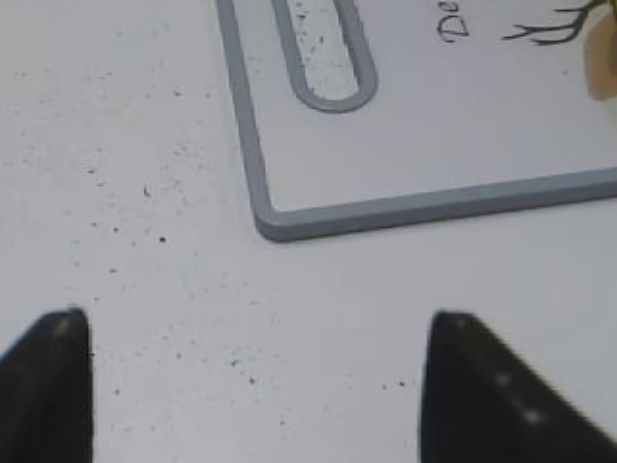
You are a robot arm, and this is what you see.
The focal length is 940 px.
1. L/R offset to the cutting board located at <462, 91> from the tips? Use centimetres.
I'd say 10.1 centimetres to the right.
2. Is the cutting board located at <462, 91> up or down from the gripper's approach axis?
Go down.
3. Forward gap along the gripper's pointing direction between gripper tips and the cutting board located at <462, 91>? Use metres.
0.323 metres or so.
